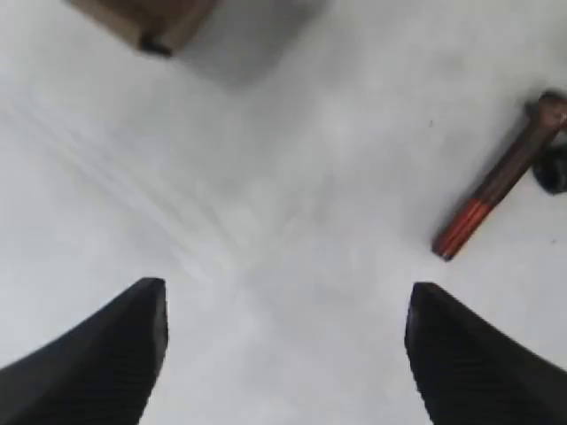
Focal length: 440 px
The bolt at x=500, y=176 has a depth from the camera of 16.2 centimeters.
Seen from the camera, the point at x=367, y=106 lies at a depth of 16.4 centimeters.
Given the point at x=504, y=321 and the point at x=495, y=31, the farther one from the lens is the point at x=504, y=321.
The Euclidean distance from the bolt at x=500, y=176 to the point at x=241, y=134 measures 9.7 centimeters.
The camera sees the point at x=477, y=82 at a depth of 16.4 centimeters.
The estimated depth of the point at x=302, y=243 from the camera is 17.5 centimeters.
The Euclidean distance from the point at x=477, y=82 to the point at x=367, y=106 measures 4.2 centimeters.
